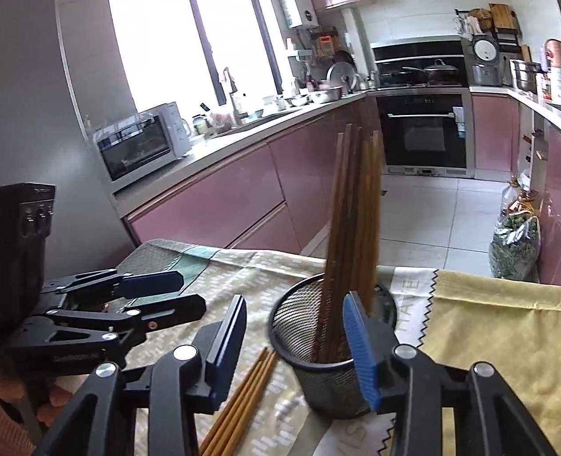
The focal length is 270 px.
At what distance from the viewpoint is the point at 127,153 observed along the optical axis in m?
0.909

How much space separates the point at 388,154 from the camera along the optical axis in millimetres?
2262

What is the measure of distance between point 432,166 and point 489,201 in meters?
0.646

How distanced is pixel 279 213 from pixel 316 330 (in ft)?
3.761

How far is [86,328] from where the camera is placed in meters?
0.117

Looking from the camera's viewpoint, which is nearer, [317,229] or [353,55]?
[317,229]

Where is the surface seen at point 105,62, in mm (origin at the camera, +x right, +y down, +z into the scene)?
(-915, -858, 1005)

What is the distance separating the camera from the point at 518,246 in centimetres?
83.4

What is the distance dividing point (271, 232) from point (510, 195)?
1361mm

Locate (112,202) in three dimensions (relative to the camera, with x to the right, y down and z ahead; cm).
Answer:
(-45.4, -7.0, 63.5)

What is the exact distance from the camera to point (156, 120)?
94.5cm

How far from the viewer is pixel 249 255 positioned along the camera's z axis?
428 millimetres

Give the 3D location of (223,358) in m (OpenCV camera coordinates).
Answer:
(-0.019, 0.043, 0.082)

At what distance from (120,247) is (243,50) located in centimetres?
198.1

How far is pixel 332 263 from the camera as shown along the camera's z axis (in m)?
0.202

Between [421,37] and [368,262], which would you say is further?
[421,37]

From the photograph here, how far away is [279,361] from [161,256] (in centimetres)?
37.8

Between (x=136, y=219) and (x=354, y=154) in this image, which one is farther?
(x=136, y=219)

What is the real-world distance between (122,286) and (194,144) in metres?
1.196

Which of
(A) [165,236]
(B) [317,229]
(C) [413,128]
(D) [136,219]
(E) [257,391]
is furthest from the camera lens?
(C) [413,128]

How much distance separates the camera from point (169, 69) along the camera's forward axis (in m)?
1.425

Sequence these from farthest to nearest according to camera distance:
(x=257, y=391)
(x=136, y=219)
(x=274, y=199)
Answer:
1. (x=274, y=199)
2. (x=136, y=219)
3. (x=257, y=391)

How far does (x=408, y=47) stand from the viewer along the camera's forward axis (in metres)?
1.925
